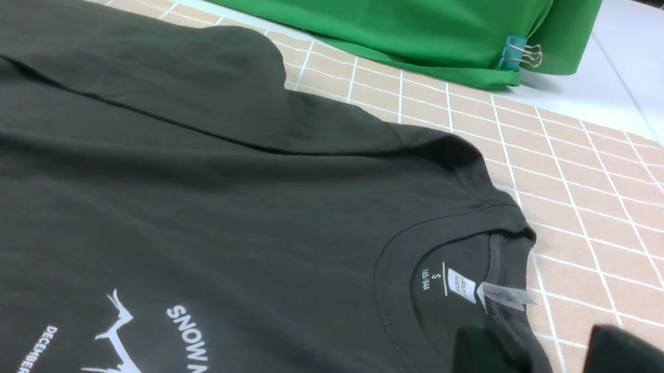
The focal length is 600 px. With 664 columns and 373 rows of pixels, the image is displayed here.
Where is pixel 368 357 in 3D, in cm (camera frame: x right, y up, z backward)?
(1.8, -8.4, -29.3)

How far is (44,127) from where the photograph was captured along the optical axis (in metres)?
0.385

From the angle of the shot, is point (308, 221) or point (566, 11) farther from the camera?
point (566, 11)

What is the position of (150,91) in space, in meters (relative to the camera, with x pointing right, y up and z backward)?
(-0.135, 0.071, -0.451)

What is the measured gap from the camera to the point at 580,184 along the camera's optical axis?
1.638 ft

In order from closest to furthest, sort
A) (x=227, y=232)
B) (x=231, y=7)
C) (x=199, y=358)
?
(x=199, y=358) → (x=227, y=232) → (x=231, y=7)

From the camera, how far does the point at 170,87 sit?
1.521 feet

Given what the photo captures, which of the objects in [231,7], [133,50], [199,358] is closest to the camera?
[199,358]

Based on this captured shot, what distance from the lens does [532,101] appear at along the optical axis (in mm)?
624

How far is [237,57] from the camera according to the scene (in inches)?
20.18

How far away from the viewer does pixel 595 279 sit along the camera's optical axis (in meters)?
0.391

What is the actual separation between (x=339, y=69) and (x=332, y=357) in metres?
0.353

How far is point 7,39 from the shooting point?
1.498ft

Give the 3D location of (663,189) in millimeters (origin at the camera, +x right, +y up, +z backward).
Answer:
(286, -3, -529)

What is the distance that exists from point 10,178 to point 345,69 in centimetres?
33.2

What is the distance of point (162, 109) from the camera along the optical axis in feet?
1.433

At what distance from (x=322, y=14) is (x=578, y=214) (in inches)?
12.96

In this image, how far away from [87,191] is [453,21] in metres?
0.394

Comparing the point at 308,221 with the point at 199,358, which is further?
the point at 308,221

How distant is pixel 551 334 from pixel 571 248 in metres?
0.097

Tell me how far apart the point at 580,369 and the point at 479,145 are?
0.238 m

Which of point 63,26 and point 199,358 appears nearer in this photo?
point 199,358

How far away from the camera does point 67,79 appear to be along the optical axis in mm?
433
